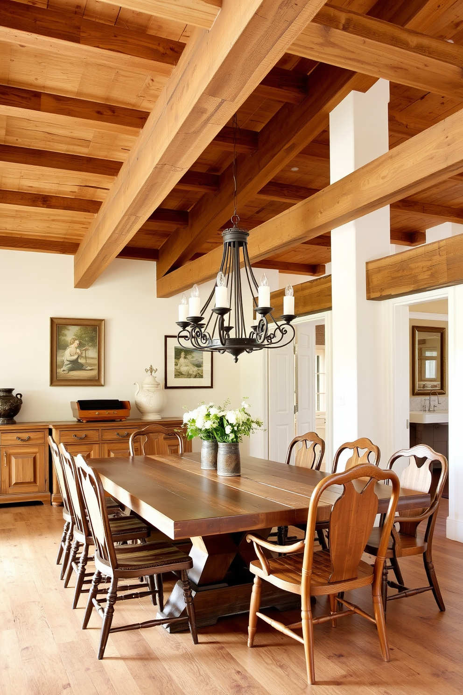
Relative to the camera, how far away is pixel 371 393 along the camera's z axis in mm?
4656

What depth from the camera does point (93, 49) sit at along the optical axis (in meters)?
2.87

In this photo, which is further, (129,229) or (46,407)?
(46,407)

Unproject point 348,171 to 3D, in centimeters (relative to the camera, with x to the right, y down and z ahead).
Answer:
(92, -138, 439)

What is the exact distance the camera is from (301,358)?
7277 mm

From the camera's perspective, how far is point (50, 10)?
9.02ft

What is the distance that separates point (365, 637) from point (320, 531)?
35.8 inches

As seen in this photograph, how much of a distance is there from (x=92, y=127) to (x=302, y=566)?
9.84 ft

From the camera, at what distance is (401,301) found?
4535mm

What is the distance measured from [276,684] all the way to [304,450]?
6.51 feet

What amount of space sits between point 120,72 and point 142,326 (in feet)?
13.4

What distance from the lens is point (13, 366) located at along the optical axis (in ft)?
21.1

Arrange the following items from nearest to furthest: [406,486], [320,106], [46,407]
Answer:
[406,486] < [320,106] < [46,407]

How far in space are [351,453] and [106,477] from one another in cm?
219

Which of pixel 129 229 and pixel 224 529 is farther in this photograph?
pixel 129 229

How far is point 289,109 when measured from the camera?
4.36 meters

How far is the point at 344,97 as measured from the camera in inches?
168

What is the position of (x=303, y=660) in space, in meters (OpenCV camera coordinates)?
(0.32, 1.40, 2.51)

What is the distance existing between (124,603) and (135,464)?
3.24 feet

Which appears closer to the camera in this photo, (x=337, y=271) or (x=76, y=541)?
(x=76, y=541)

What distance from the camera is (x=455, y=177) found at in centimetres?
541

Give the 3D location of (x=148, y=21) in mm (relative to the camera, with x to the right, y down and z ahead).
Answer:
(-423, -1663, 2867)

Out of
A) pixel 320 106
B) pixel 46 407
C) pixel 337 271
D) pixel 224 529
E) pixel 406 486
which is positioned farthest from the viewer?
pixel 46 407
